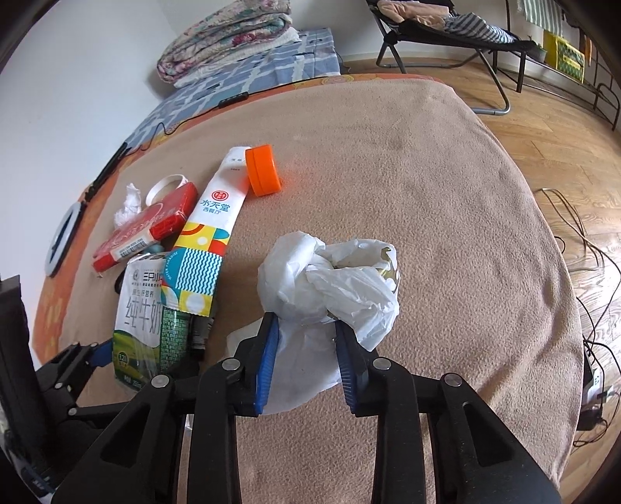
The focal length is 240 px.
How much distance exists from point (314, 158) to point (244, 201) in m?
0.079

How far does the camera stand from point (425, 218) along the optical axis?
0.161 m

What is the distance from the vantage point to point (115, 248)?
0.598 feet

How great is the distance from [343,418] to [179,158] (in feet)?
1.246

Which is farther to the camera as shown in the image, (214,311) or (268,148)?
(268,148)

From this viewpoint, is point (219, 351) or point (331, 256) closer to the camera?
point (331, 256)

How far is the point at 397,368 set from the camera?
7.0 cm

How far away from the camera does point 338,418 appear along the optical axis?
0.114m

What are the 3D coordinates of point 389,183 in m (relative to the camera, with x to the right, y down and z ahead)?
(0.070, -0.062, 0.185)

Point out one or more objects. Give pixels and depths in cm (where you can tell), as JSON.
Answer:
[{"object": "folding chair", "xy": [446, 30]}, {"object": "folded quilt", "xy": [229, 39]}, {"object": "wood floor", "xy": [582, 135]}, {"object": "tan blanket", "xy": [427, 186], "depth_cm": 17.5}, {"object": "knotted white plastic bag", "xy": [330, 279], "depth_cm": 11.0}, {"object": "long colourful paper sleeve", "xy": [209, 232], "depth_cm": 16.0}]

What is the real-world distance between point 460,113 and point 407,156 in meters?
0.135

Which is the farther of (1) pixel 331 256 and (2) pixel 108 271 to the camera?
(2) pixel 108 271

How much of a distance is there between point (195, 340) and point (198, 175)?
0.204 meters

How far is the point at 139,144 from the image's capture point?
1.869 feet

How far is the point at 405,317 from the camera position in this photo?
0.133 m

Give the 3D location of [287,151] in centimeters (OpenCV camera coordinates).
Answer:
(-2.0, -11.3, 23.6)

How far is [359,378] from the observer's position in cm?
6.8

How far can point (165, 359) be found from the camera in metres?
0.128
